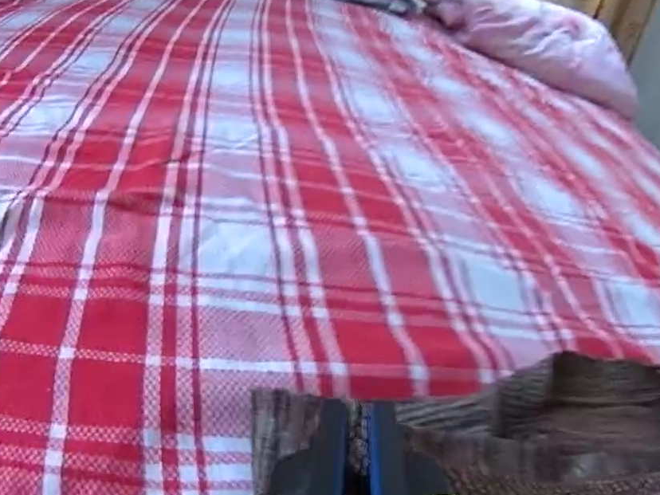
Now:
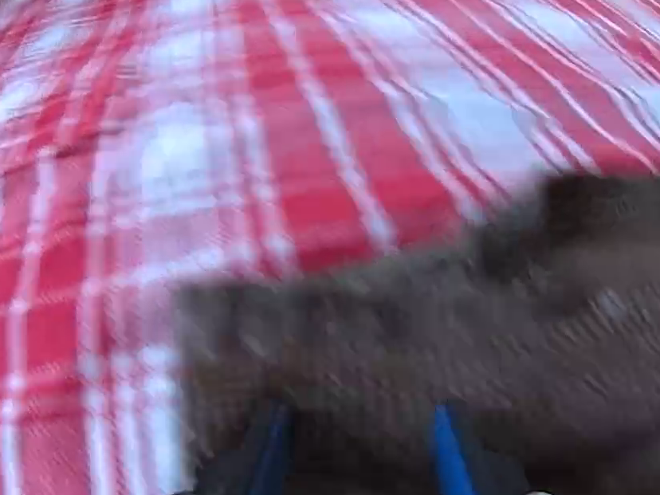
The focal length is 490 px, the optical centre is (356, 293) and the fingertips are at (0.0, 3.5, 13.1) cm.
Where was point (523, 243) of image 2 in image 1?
[529, 409]
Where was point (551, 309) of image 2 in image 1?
[545, 463]
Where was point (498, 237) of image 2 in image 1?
[512, 403]
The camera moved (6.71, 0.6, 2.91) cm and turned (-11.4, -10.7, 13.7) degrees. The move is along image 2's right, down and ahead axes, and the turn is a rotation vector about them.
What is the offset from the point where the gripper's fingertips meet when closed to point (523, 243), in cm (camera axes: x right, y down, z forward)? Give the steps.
In image 1: (529, 409)
Lens distortion: too large to triangulate
Depth by eye ≈ 17.9 cm
Right of the camera ≈ 6.4 cm
Down from the camera ≈ -1.9 cm
Offset = (right, down, depth) − fingertips = (6.4, -1.9, 17.9) − (0.0, 3.5, 13.1) = (6.4, -5.4, 4.8) cm
Is that point where the fingertips would close? no
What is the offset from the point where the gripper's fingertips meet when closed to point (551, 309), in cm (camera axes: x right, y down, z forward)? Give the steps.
In image 1: (545, 463)
Lens distortion: too large to triangulate
Depth by eye ≈ 16.6 cm
Right of the camera ≈ 7.0 cm
Down from the camera ≈ 0.6 cm
Offset = (right, down, depth) − fingertips = (7.0, 0.6, 16.6) − (0.0, 3.5, 13.1) = (7.0, -2.9, 3.5) cm
Is that point where the fingertips would close? no
